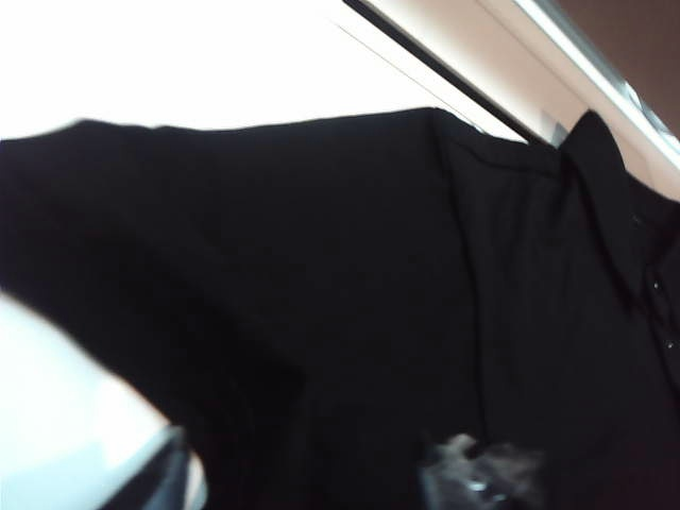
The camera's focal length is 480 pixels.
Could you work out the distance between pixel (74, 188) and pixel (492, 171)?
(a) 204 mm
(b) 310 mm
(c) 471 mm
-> (a) 204 mm
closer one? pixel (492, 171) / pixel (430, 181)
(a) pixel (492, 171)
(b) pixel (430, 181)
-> (b) pixel (430, 181)
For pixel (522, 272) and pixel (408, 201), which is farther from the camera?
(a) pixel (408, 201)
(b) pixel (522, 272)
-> (b) pixel (522, 272)
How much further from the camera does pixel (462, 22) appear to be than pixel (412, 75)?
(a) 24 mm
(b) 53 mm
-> (b) 53 mm
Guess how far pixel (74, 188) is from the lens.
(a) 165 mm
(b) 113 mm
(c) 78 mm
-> (b) 113 mm
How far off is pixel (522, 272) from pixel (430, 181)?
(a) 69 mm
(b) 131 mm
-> (a) 69 mm
